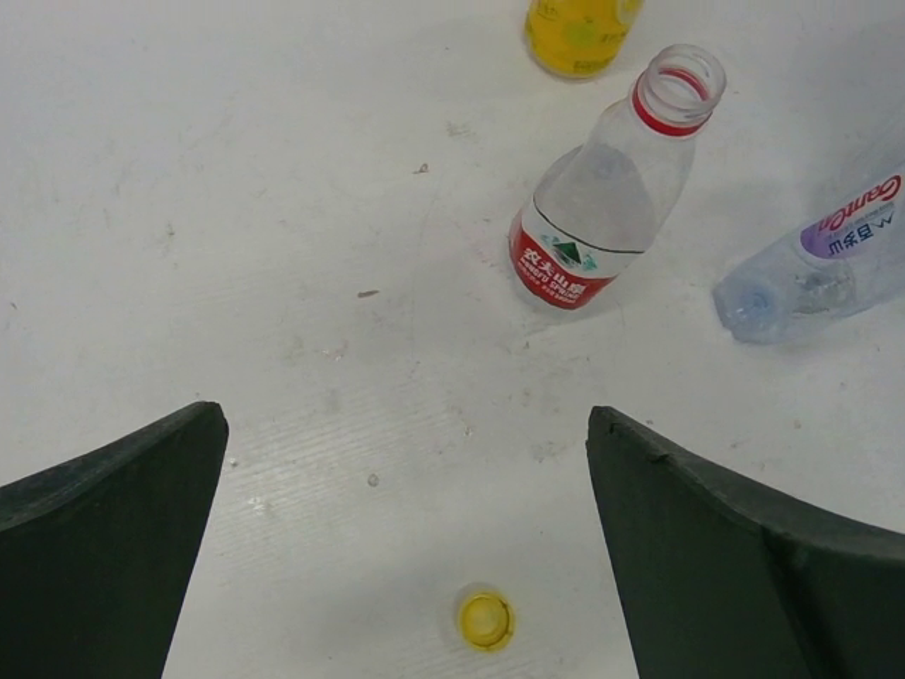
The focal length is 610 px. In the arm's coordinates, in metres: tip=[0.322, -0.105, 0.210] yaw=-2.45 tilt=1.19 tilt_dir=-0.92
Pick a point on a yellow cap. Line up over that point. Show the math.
Yellow cap: pixel (484, 611)
Going straight down, the gripper lands at: (378, 484)
Offset right in the picture ≈ 0.058 m
Offset up in the picture ≈ -0.066 m
Picture right, in the arm's axes = (cos(yaw), sin(yaw)) = (cos(-2.45), sin(-2.45)) = (-0.770, -0.638)
Picture up, in the arm's axes = (-sin(yaw), cos(yaw)) = (0.638, -0.770)
Move = offset right × picture right + offset up × picture up = 0.058 × (-0.770, -0.638) + (-0.066) × (0.638, -0.770) = (-0.087, 0.014) m
New position = tip + move = (0.322, -0.105) + (-0.087, 0.014) = (0.235, -0.091) m
Length of the move = √((-0.087)² + 0.014²) = 0.088 m
Already lined up (within 0.02 m)? 0.088 ≥ 0.02, so no
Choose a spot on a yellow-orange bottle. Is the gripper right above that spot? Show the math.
Yellow-orange bottle: pixel (593, 41)
Going straight down, the gripper lands at: (378, 484)
Offset right in the picture ≈ 0.126 m
Offset up in the picture ≈ 0.276 m
Picture right, in the arm's axes = (cos(yaw), sin(yaw)) = (cos(-2.45), sin(-2.45)) = (-0.770, -0.638)
Picture up, in the arm's axes = (-sin(yaw), cos(yaw)) = (0.638, -0.770)
Move = offset right × picture right + offset up × picture up = 0.126 × (-0.770, -0.638) + 0.276 × (0.638, -0.770) = (0.079, -0.293) m
New position = tip + move = (0.322, -0.105) + (0.079, -0.293) = (0.401, -0.398) m
Length of the move = √(0.079² + (-0.293)²) = 0.303 m
Lined up (within 0.02 m)? 0.303 ≥ 0.02, so no
